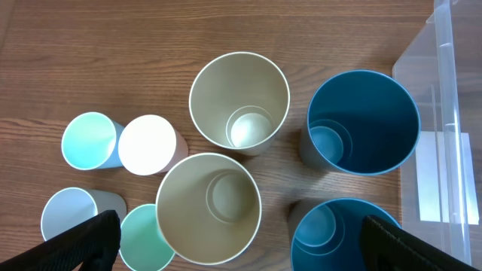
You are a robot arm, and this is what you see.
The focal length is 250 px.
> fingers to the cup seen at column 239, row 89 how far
225 mm.
